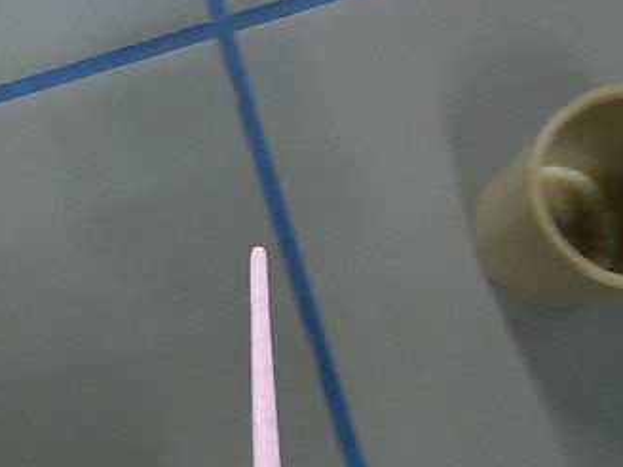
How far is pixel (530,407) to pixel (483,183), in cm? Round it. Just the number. 12
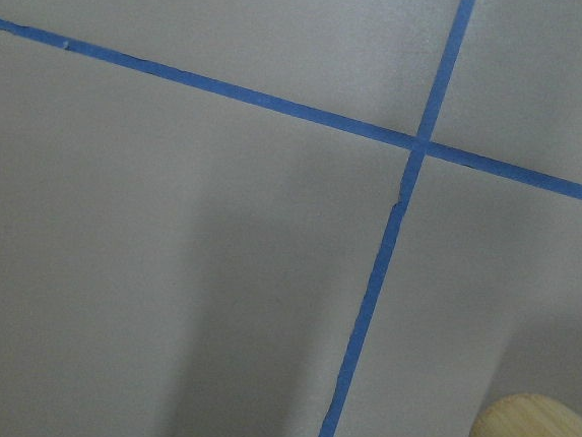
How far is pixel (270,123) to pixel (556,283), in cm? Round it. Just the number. 23
